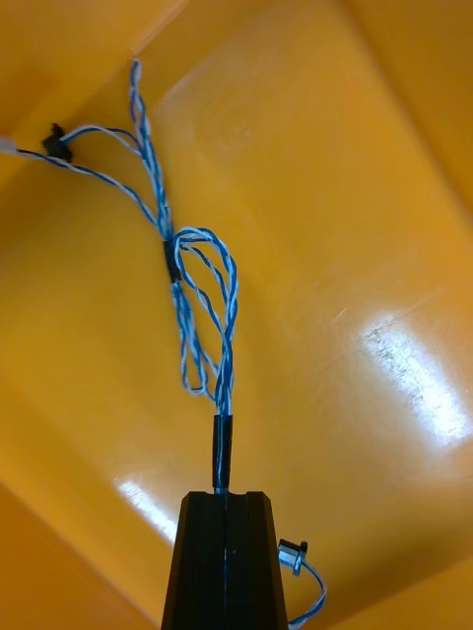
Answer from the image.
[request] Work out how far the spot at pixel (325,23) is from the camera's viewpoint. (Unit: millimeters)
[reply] 147
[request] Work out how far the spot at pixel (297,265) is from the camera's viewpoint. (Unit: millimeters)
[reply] 173
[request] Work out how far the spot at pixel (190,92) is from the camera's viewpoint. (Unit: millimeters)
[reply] 155
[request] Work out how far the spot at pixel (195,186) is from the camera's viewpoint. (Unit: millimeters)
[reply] 165
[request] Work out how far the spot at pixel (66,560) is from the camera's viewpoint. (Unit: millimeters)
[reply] 216
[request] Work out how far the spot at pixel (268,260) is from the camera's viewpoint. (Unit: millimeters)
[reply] 173
